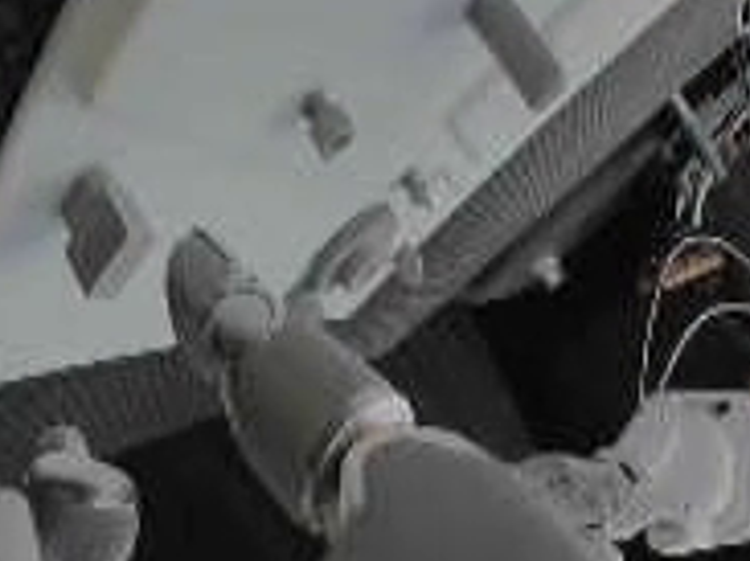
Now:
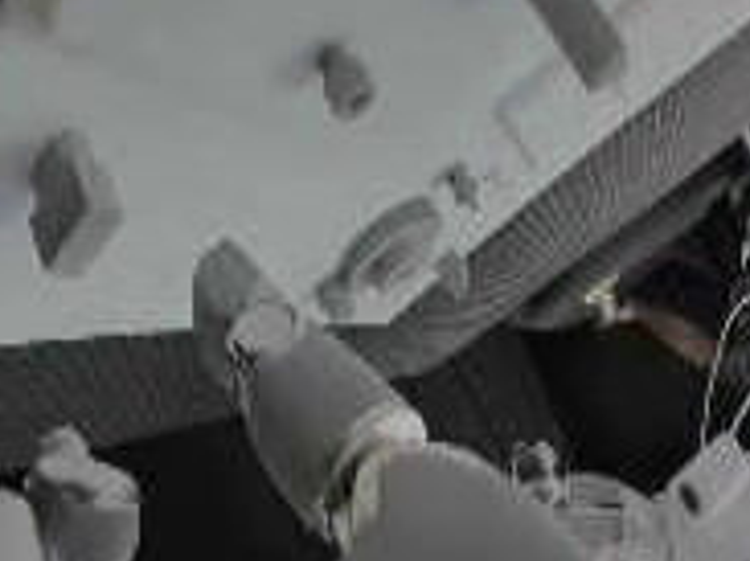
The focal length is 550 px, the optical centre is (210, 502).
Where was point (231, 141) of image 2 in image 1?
[221, 174]
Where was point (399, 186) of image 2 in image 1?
[363, 197]
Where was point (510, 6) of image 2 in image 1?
[459, 37]
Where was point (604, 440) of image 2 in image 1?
[550, 393]
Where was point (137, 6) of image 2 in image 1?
[164, 77]
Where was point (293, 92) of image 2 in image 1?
[282, 136]
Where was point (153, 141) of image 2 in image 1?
[157, 182]
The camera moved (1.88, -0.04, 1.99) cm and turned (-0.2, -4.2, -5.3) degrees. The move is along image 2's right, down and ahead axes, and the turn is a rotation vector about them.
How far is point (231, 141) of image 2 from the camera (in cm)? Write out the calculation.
Match in image 1: (221, 174)
Lens distortion: too large to triangulate
Estimated depth: about 15.9 cm
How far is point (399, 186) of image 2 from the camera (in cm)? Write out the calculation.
Match in image 1: (363, 197)
Lens distortion: too large to triangulate
Estimated depth: about 23.9 cm
